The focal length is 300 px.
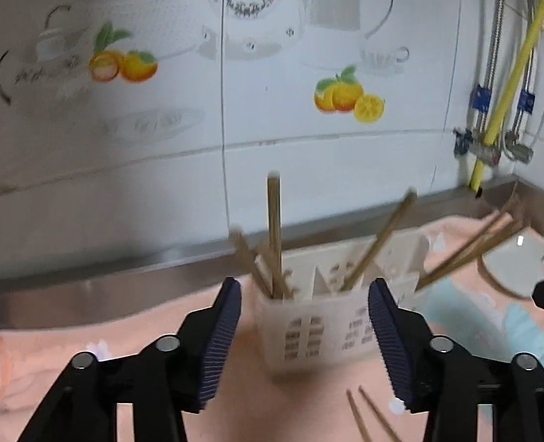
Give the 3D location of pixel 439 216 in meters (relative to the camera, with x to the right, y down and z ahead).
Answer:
(0.279, -0.005, 0.453)

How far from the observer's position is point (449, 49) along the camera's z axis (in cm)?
32.0

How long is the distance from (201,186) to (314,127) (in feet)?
0.454

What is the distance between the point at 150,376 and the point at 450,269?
297mm

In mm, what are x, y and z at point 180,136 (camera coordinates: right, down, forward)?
(-90, -80, 277)

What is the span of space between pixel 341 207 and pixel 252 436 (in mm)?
301

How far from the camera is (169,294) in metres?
0.330

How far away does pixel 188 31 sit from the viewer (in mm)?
226

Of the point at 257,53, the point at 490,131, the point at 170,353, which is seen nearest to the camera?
the point at 170,353

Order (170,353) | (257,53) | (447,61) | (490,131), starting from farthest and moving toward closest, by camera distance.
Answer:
(490,131), (447,61), (257,53), (170,353)

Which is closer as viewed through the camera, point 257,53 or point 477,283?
point 257,53

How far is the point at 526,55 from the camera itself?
29.1 cm

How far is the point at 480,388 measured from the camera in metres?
0.055

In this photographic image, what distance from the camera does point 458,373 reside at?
0.060 m

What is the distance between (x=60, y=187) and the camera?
0.830 feet

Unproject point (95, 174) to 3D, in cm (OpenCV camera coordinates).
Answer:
(-17.7, -4.4, 26.2)

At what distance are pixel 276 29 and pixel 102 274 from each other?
310mm

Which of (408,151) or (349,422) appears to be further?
(408,151)

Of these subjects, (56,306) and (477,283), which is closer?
(56,306)

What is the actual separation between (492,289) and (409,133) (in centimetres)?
30.2

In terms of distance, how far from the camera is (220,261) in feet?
1.095

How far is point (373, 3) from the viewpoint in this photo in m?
0.260

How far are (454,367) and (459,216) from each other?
0.501 metres
